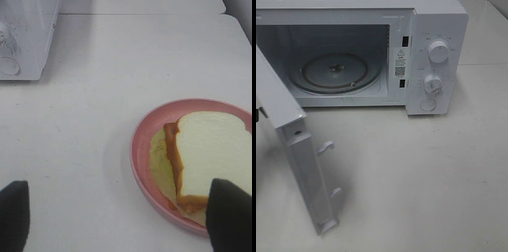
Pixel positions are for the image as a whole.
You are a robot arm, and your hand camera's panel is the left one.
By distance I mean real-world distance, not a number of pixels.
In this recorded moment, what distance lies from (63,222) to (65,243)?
0.025 m

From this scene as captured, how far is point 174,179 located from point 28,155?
20.4 cm

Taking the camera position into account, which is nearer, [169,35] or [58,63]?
[58,63]

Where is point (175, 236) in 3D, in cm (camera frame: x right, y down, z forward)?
(5.6, 12.6, 36.0)

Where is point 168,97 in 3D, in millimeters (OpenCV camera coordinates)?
(71, -48, 518)

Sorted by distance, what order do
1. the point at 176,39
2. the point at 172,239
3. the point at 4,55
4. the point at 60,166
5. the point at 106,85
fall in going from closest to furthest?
the point at 172,239 → the point at 60,166 → the point at 4,55 → the point at 106,85 → the point at 176,39

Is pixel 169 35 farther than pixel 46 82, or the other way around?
pixel 169 35

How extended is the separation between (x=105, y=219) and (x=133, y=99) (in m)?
0.216

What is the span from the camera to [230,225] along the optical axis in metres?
0.103

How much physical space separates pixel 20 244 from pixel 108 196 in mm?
288

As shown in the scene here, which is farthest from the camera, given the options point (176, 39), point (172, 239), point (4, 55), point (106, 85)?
point (176, 39)

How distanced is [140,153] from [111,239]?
11.7 centimetres

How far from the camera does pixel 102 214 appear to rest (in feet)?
1.232

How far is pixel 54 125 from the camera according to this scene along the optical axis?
47.1 cm

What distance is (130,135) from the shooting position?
46.1cm

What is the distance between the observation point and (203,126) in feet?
1.313

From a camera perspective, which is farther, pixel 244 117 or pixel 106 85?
pixel 106 85

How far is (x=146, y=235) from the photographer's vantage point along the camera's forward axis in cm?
35.9

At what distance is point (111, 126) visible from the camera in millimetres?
471

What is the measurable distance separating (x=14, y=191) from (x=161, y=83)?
0.461 m

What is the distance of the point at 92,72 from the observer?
56.1 centimetres

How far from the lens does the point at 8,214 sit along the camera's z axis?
0.318 ft

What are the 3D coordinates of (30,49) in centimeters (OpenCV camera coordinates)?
(-14.6, -11.7, 47.2)
